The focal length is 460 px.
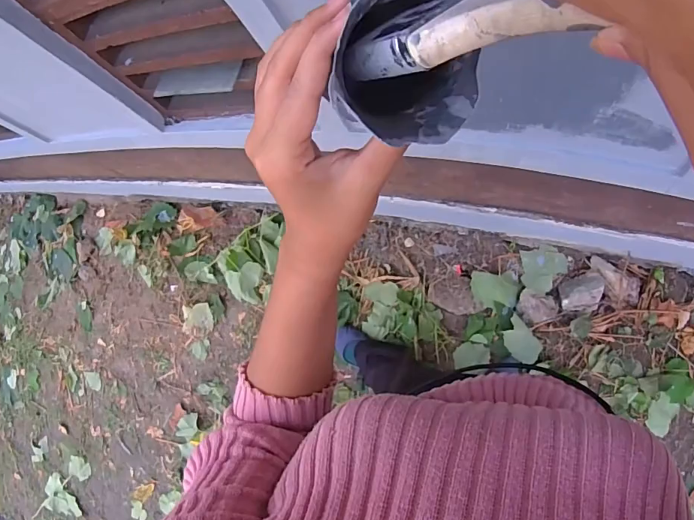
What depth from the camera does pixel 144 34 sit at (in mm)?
622

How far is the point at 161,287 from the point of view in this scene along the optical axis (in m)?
1.523

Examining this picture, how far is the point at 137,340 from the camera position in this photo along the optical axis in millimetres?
1529

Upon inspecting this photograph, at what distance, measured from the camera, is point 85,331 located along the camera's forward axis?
5.275 feet

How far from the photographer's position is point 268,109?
0.201 metres

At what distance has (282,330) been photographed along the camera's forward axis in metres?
0.291

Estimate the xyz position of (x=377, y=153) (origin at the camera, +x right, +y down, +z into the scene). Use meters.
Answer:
(0.015, -0.052, 0.219)

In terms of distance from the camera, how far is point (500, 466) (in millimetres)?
205

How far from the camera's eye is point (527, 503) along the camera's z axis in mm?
182

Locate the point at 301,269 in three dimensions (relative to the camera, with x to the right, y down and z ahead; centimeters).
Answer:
(-2.6, 0.6, 26.1)

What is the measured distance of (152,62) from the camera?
28.12 inches
